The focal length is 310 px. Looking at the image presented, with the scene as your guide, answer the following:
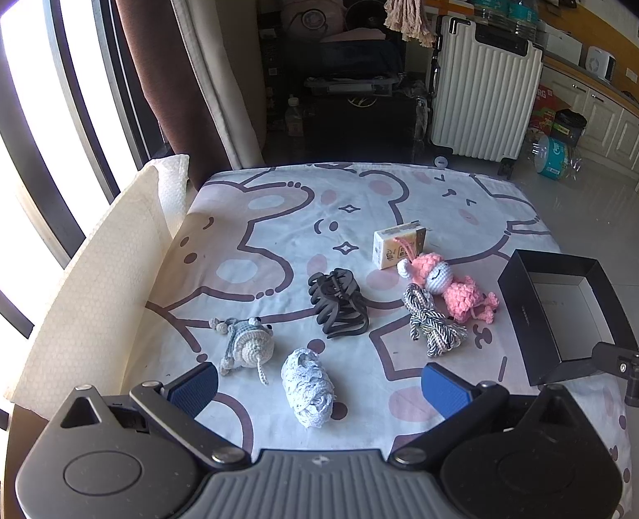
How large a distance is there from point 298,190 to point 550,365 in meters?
0.511

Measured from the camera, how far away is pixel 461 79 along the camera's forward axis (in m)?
0.771

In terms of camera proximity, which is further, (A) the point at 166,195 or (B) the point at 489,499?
(A) the point at 166,195

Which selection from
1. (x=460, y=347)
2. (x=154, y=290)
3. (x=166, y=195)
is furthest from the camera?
(x=166, y=195)

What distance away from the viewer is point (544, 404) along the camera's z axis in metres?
0.067

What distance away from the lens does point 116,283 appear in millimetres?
340

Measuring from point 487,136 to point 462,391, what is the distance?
3.525 ft

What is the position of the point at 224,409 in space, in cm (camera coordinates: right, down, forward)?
(-10.8, 16.8, 30.8)

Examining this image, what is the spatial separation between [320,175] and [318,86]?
430 millimetres

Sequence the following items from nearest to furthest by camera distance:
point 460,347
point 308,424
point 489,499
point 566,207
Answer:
point 489,499
point 308,424
point 460,347
point 566,207

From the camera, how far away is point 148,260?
428mm

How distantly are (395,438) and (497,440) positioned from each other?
0.267 metres

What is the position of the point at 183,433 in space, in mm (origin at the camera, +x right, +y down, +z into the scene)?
(-34, 42, 63)

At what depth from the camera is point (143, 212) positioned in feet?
1.324

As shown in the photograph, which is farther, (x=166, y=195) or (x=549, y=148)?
(x=549, y=148)

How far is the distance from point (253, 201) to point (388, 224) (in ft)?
0.832

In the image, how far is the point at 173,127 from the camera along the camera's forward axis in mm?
505

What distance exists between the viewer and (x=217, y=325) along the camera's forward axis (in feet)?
1.229

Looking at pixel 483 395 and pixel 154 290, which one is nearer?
pixel 483 395

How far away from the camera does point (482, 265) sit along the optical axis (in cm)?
44.6

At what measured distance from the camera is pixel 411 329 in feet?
1.140

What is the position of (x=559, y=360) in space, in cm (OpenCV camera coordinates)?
(27.0, 10.4, 25.6)

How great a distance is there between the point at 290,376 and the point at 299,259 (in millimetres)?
201
